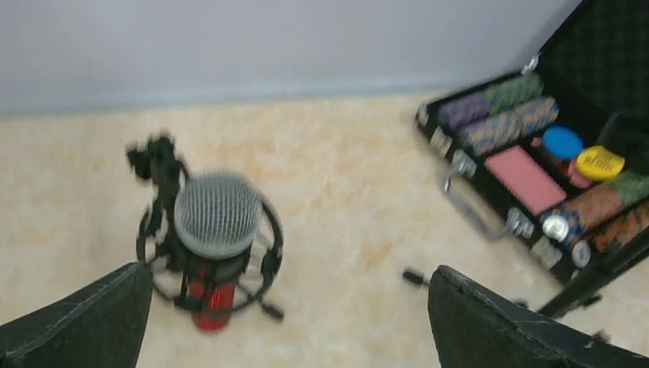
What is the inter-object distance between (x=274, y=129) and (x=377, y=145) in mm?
137

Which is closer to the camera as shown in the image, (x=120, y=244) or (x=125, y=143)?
(x=120, y=244)

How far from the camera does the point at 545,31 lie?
0.734 metres

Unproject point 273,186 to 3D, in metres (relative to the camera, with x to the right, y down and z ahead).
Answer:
(-0.063, 0.004, 0.573)

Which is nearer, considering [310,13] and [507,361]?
[507,361]

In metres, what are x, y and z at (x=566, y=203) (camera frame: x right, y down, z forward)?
(0.278, 0.023, 0.575)

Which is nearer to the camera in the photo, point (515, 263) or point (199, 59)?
point (515, 263)

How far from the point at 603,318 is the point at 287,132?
1.383 feet

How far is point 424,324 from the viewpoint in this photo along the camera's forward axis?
493mm

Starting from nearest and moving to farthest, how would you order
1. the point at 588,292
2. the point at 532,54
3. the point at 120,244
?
the point at 588,292 < the point at 120,244 < the point at 532,54

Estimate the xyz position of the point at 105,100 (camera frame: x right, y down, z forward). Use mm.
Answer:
(-291, -111, 621)

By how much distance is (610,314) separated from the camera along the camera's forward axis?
535mm

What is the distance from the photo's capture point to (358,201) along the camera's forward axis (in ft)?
1.903

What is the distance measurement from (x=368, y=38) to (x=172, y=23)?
0.845ft

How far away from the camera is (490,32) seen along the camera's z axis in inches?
27.98

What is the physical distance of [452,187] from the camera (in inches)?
24.02

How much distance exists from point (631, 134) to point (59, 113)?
1.995 ft

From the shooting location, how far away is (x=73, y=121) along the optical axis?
58.9 cm

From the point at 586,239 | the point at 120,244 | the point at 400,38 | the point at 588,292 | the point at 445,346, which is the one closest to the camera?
the point at 445,346

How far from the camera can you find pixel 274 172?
1.925 feet

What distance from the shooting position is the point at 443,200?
0.601 metres

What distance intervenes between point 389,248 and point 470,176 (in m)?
0.143

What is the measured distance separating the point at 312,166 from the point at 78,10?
0.324 m
